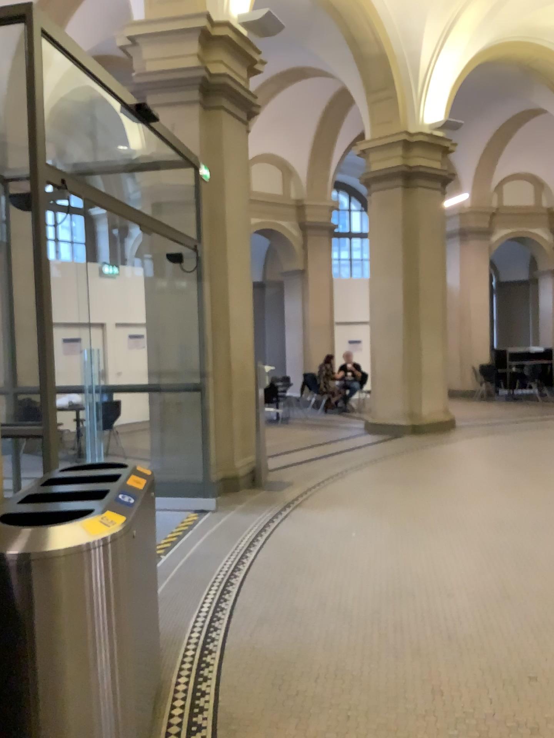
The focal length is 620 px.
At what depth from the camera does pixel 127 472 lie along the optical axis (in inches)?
106

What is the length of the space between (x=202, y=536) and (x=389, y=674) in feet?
7.69

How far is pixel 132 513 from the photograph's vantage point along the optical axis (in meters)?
2.44

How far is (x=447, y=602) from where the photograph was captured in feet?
11.8

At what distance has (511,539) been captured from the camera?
462cm

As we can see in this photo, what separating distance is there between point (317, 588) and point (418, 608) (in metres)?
0.64

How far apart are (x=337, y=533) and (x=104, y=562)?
321cm

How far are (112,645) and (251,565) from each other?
7.84 feet

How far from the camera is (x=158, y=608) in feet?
11.8

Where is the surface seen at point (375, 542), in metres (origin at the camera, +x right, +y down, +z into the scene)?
(0.73, 1.31, 4.66)

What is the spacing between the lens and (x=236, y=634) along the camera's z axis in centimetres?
328

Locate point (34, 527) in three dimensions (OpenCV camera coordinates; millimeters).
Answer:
(-749, 495, 1919)

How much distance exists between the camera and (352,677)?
9.33 ft

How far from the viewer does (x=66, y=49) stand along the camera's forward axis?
347 cm

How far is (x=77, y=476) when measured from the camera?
2.62 m

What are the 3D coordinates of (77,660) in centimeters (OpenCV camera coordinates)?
(-60, 87, 185)
